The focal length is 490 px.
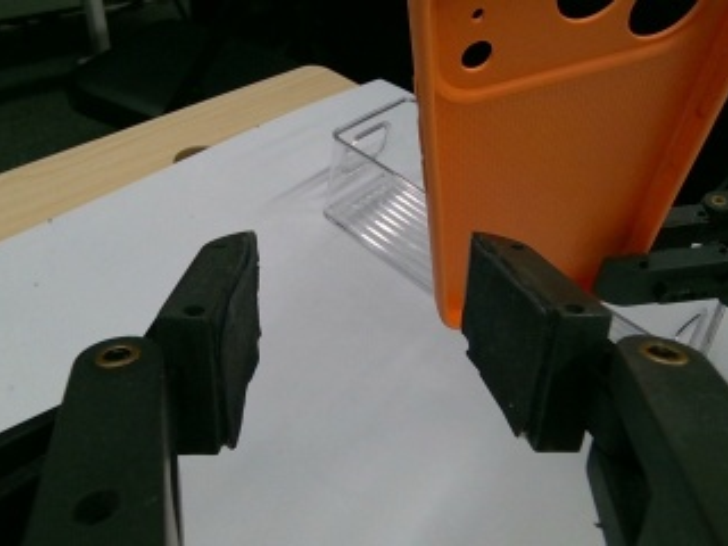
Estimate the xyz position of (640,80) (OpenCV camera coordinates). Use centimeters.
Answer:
(6.9, -4.8, 12.7)

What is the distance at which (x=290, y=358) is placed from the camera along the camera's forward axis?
0.300m

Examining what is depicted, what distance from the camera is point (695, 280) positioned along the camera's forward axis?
0.579 ft

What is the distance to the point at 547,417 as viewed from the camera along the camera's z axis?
8.1 cm

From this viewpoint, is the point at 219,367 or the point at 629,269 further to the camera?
the point at 629,269

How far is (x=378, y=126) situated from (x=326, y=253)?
0.106 metres

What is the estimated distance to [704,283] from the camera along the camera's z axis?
0.177 meters

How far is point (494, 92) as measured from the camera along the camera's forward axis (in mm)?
122

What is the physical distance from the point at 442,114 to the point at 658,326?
33.5 centimetres

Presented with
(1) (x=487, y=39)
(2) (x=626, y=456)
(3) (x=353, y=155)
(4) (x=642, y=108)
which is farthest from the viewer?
(3) (x=353, y=155)

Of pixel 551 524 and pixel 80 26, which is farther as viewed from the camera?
pixel 80 26

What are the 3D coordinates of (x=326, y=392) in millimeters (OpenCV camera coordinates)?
(-23, 70, 290)

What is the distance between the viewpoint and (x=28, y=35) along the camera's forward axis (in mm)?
1683

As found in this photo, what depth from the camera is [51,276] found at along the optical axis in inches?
11.95

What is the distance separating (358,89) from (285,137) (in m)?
0.137

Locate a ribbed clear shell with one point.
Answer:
(385, 205)

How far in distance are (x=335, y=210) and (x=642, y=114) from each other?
280 mm

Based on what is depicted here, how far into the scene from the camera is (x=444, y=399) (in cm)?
30.4
